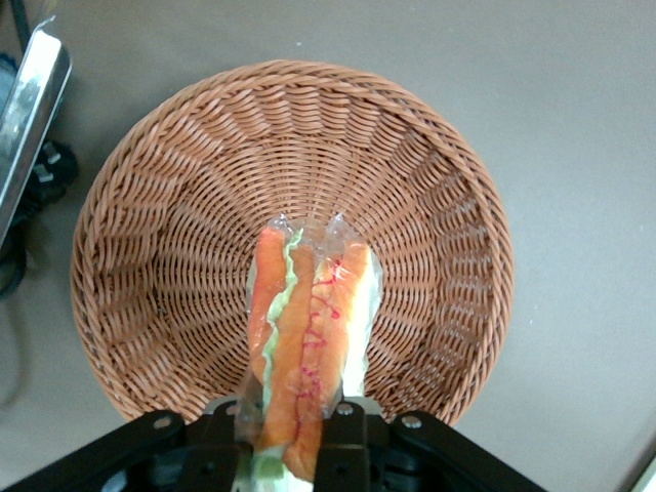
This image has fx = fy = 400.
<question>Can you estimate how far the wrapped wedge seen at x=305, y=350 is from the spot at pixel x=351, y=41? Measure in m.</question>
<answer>0.254 m</answer>
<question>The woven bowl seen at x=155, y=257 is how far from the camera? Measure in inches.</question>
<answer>11.6 in</answer>
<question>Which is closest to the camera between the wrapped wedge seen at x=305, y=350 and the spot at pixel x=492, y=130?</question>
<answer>the wrapped wedge seen at x=305, y=350</answer>
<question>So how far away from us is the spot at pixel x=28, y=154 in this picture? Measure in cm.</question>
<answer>22.1 cm</answer>
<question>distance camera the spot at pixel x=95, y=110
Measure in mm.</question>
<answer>287 mm</answer>
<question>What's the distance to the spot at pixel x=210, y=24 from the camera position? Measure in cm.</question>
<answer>28.4 cm</answer>
